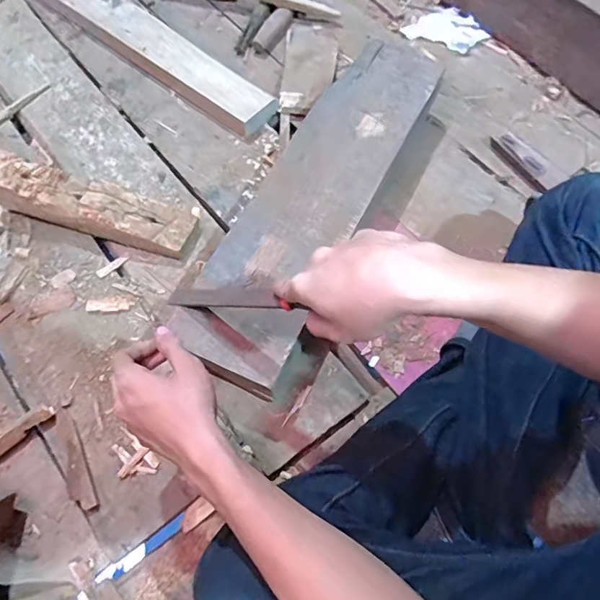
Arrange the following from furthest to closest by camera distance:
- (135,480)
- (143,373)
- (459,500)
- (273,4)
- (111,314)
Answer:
(273,4), (111,314), (135,480), (459,500), (143,373)

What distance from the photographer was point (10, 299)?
0.640 meters

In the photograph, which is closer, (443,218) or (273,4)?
(443,218)

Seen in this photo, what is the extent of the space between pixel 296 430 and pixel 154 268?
0.306 meters

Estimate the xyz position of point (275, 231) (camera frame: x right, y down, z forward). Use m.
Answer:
(-0.032, -0.088, 0.593)

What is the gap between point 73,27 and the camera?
895mm

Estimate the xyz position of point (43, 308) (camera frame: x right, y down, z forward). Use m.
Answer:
(-0.355, 0.011, 0.640)

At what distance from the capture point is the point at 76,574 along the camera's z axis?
1.620 feet

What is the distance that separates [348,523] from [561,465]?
34.1 centimetres

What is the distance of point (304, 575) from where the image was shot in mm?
316

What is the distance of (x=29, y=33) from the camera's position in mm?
892

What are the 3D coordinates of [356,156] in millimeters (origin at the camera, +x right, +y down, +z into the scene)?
(79, -201, 648)

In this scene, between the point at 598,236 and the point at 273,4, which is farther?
the point at 273,4

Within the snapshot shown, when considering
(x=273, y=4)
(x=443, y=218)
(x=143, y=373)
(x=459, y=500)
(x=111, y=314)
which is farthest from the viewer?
(x=273, y=4)

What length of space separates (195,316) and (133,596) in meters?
0.314

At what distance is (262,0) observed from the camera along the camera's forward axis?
913 mm

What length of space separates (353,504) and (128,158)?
0.631 m

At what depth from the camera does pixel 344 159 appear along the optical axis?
648 mm

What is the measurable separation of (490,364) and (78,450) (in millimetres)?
486

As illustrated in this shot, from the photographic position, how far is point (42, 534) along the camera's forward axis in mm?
527

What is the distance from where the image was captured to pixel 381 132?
66.6 cm

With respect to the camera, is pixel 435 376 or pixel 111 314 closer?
pixel 435 376

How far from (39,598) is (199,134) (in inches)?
26.39
